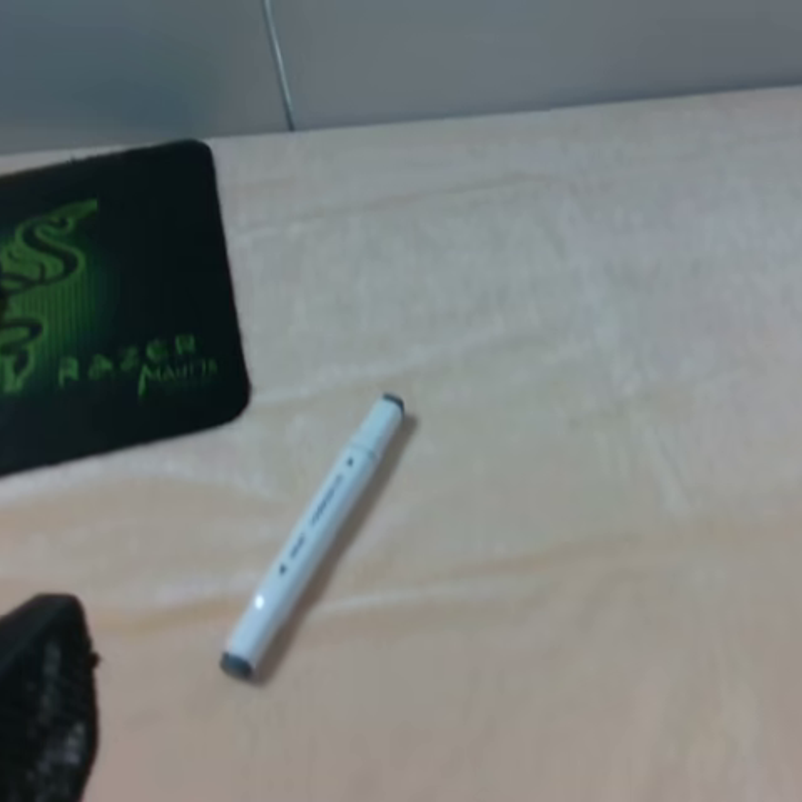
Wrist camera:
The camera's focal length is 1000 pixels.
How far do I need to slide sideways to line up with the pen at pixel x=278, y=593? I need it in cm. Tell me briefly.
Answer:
Looks like 7.0 cm to the left.
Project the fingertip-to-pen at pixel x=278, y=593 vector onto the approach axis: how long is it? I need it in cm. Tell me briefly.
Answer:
25.6 cm along the approach axis.
